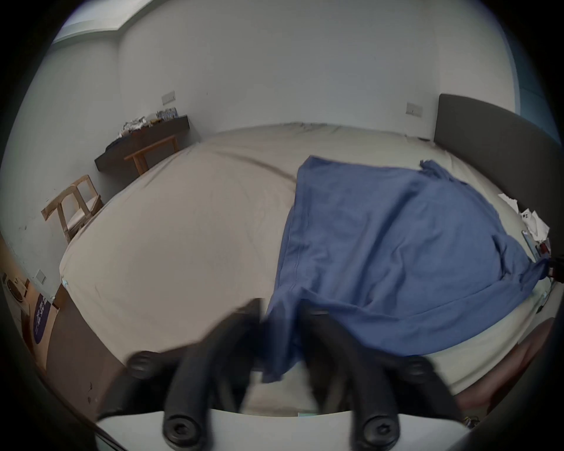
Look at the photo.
Input: Tell me how much more distant the spot at (x=243, y=100) is than the spot at (x=365, y=152). (in centimeters)
Output: 54.0 cm
Input: distance camera the spot at (x=150, y=160)
(in centimeters)
Output: 108.6 cm
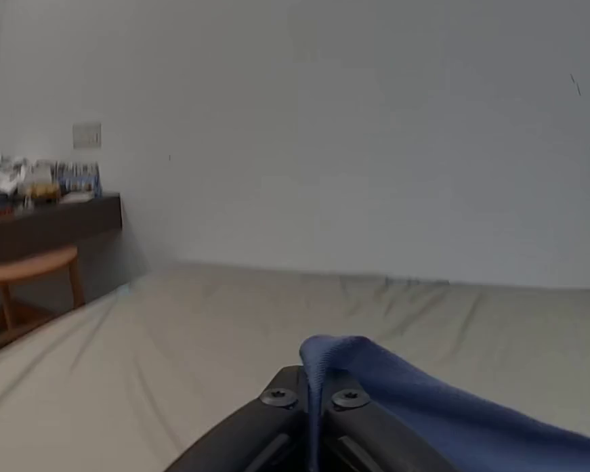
Input: distance camera the spot at (x=213, y=240)
(in centimeters)
Output: 136.9 cm
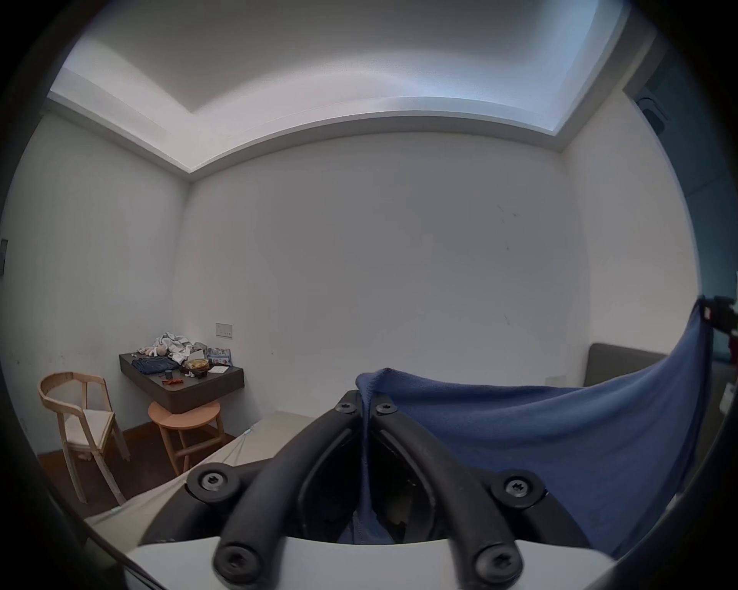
Input: distance camera the spot at (x=239, y=320)
(in centimeters)
Output: 131.6 cm
